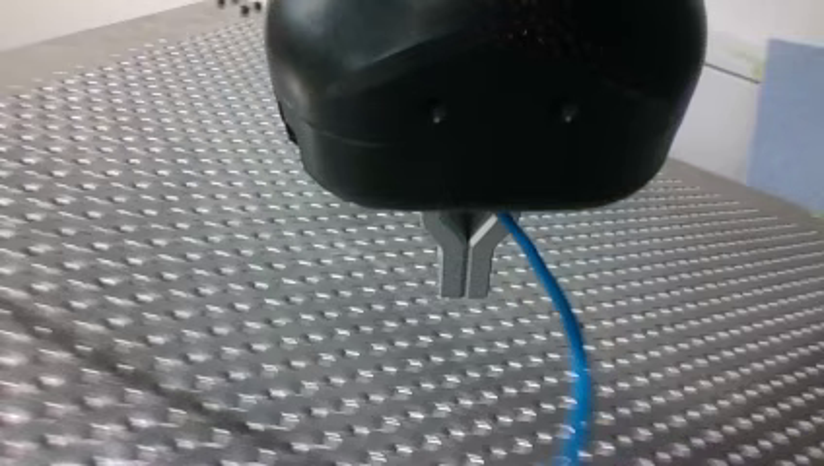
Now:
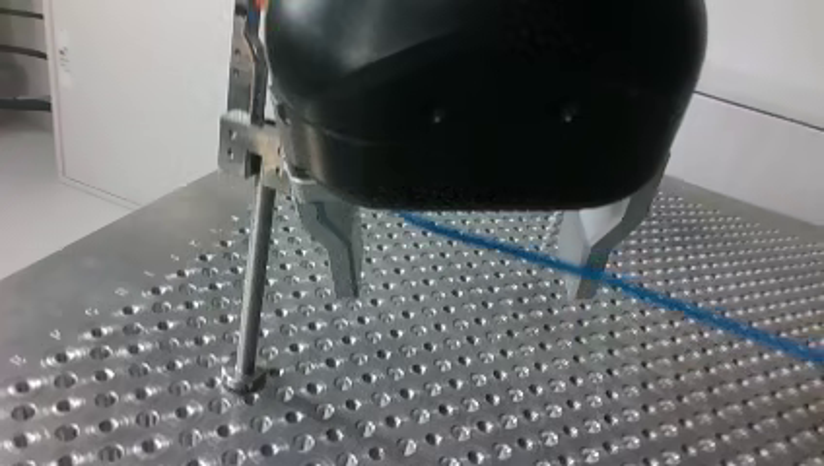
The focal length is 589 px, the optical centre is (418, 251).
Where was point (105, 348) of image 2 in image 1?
out of view
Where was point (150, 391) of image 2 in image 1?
out of view
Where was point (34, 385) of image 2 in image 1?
out of view
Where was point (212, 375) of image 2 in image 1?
out of view
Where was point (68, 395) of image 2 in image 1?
out of view
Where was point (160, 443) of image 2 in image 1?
out of view
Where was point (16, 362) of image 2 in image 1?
out of view
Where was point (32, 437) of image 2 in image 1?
out of view
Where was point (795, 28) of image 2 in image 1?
out of view
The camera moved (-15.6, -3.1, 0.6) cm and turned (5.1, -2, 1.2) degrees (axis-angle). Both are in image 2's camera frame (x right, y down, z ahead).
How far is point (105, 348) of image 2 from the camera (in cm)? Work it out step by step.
In image 1: out of view, so can't triangulate
Depth by eye ≈ 27.0 cm
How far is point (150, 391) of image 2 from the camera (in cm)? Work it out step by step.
In image 1: out of view, so can't triangulate
Depth by eye ≈ 25.5 cm
